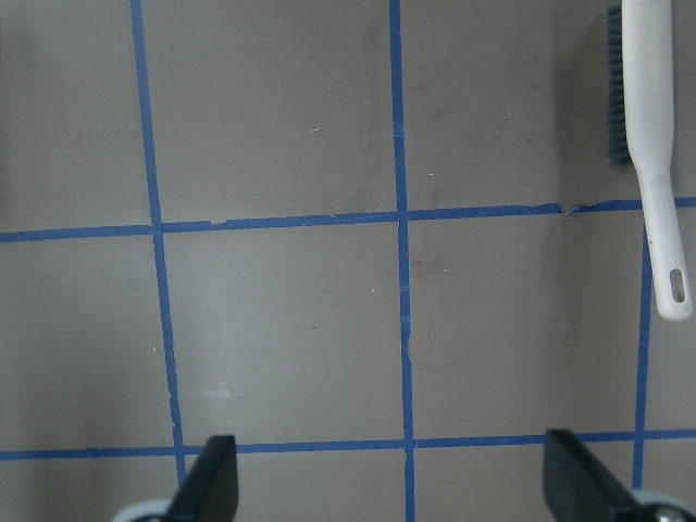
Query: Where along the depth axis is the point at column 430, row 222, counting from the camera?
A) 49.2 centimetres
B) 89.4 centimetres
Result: A)
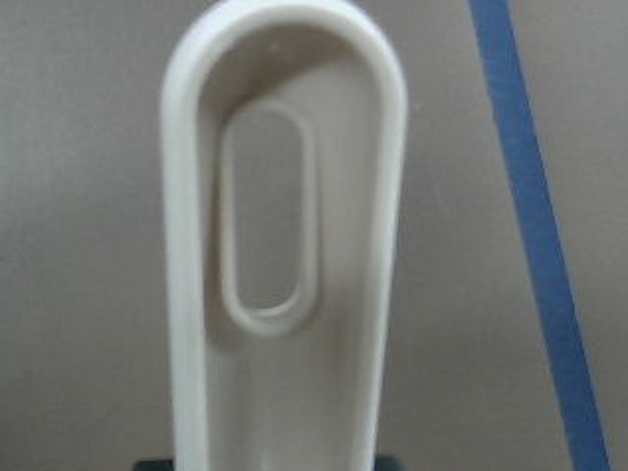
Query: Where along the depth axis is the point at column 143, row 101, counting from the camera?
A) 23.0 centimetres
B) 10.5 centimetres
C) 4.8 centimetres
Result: A)
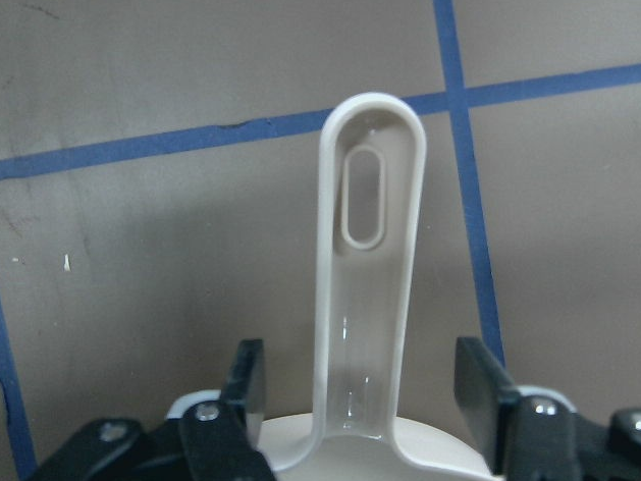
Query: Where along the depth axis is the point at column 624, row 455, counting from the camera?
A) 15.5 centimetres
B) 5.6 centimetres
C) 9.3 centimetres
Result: C)
